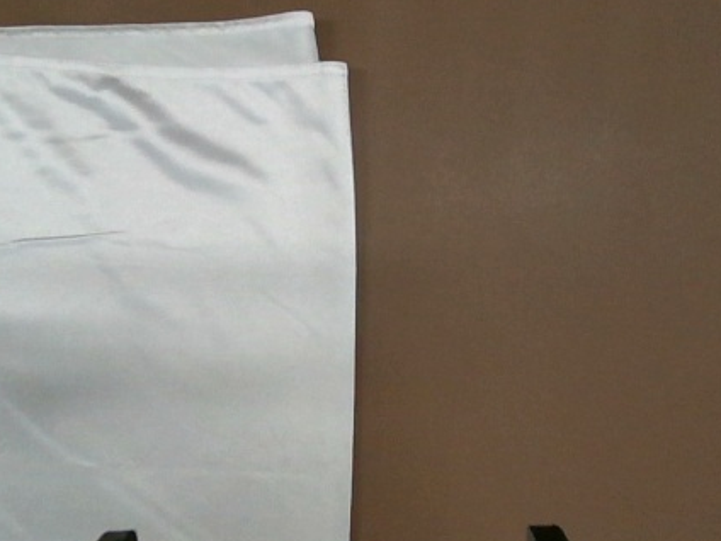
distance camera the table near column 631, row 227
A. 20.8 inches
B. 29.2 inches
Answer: A
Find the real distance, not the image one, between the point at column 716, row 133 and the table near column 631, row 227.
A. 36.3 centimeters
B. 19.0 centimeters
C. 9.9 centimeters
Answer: C
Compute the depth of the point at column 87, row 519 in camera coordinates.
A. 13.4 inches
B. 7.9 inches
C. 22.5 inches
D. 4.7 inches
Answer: C
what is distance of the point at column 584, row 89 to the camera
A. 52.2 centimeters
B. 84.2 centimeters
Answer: A
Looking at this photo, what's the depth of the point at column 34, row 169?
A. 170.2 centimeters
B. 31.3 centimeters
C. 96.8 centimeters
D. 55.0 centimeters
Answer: D
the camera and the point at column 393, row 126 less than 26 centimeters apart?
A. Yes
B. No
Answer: B
